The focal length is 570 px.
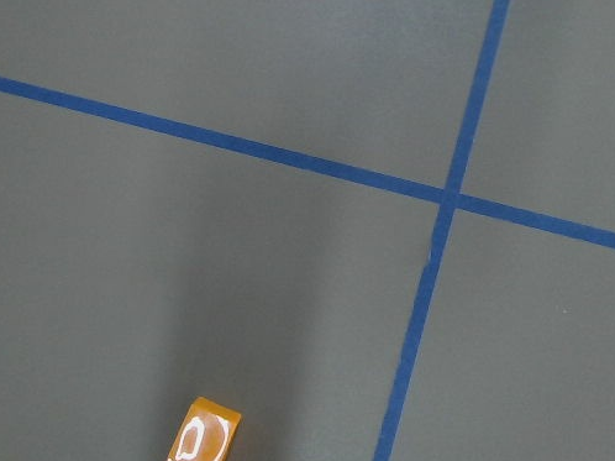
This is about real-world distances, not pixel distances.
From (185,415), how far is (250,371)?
0.052 metres

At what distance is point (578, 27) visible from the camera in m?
0.370

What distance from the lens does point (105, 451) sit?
38.1 cm

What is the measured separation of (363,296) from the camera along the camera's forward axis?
374mm

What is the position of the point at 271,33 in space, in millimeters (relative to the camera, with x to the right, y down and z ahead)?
(-25, -132, 381)

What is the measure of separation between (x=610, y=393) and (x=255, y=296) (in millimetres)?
231

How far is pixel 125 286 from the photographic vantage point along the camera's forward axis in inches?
15.06

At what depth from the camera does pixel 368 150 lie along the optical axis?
0.376 m

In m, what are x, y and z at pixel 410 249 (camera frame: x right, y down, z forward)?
(0.067, 0.012, 0.373)

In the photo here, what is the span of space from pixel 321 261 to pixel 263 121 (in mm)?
101

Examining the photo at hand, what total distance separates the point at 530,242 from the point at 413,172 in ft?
0.283

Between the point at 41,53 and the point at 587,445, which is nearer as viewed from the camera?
the point at 587,445

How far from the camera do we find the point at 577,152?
369mm

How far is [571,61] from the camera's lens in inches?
14.56

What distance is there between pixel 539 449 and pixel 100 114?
360mm

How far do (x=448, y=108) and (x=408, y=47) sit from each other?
48mm

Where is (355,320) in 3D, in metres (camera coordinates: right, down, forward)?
(0.031, 0.058, 0.374)

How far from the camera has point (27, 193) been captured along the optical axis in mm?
388

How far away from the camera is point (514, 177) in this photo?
37.0cm
